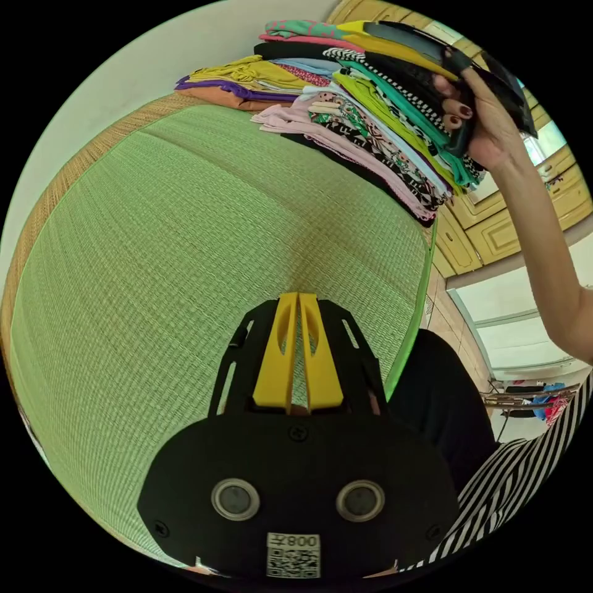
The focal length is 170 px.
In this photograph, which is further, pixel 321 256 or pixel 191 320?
pixel 321 256

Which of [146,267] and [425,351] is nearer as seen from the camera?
[146,267]

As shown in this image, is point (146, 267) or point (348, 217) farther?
point (348, 217)

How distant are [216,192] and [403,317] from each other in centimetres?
29.1

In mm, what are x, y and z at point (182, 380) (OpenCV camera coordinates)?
(-109, 75, 135)

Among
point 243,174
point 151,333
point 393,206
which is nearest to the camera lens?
point 151,333

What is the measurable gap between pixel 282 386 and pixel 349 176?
31.8cm

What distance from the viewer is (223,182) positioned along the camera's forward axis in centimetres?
18.3

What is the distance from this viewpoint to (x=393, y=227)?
247 millimetres

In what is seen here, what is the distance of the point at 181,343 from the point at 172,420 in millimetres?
81

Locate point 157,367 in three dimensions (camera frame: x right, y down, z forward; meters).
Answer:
(-0.136, 0.064, 0.130)

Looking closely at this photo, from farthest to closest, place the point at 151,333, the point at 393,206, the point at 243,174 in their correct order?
the point at 393,206 → the point at 243,174 → the point at 151,333

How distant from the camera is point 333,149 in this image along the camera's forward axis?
0.755 feet

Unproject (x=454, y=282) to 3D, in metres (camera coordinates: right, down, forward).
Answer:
(1.201, -0.146, 1.015)

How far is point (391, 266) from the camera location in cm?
22.5

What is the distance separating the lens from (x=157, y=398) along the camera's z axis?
0.12m

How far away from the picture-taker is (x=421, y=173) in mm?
200

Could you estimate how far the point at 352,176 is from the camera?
247 mm

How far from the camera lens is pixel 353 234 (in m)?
0.22

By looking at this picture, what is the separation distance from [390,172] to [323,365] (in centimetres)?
33.2

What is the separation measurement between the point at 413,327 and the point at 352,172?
0.27 m

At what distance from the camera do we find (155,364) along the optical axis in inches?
5.10

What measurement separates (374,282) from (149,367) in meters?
0.27
